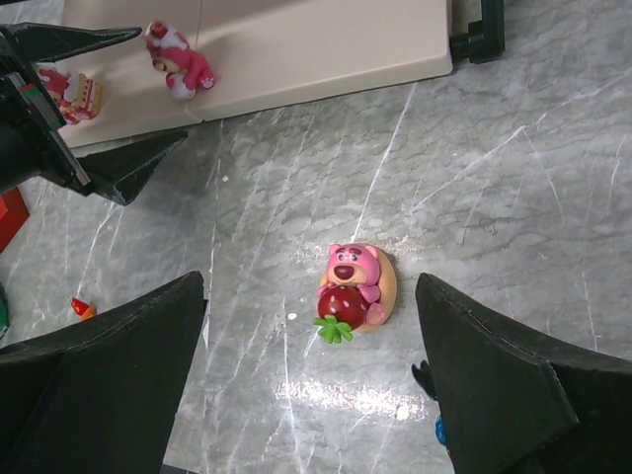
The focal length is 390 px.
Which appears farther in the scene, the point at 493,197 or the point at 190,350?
the point at 493,197

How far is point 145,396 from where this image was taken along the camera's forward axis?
10.2 centimetres

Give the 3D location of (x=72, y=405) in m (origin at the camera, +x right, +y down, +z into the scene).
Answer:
(-0.047, 0.032, 0.073)

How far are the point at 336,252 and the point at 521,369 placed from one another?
19.7 centimetres

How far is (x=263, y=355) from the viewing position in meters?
0.314

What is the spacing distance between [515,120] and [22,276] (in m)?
0.558

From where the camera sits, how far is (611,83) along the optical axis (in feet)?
0.785

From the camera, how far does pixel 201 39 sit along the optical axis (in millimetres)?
364

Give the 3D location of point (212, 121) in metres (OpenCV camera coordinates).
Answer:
(-0.107, -0.110, 0.377)

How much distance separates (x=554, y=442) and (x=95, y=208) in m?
0.477

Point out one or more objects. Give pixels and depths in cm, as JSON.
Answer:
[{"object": "worktop", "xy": [513, 178], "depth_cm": 25.5}, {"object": "pink bear", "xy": [352, 291], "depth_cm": 24.3}]

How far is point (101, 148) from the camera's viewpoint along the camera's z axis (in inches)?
17.49

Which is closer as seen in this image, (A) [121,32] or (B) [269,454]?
(A) [121,32]

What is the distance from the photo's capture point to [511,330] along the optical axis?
8.9 centimetres

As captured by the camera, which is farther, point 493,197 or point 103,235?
point 103,235

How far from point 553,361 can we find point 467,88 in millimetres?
254

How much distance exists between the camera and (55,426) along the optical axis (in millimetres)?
69

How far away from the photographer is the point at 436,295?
4.82 inches
